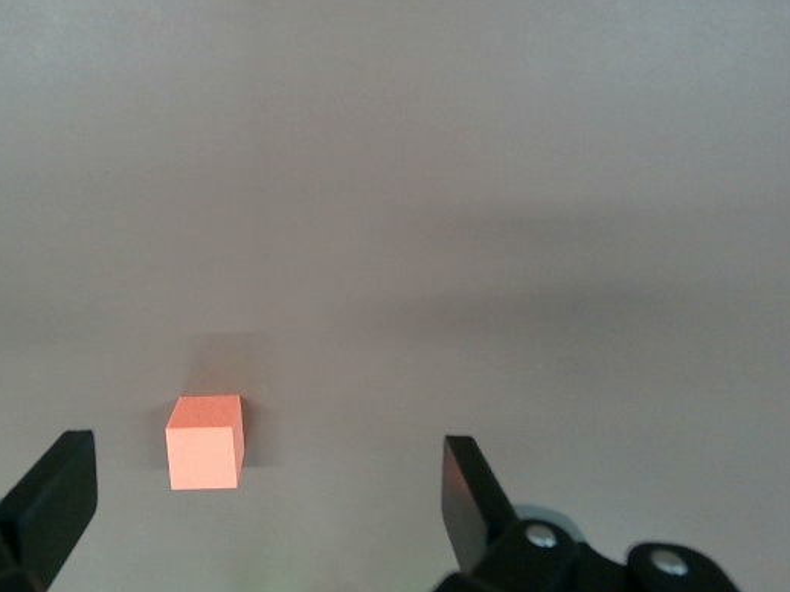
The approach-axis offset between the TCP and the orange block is 13.4 inches.
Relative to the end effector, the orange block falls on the left.
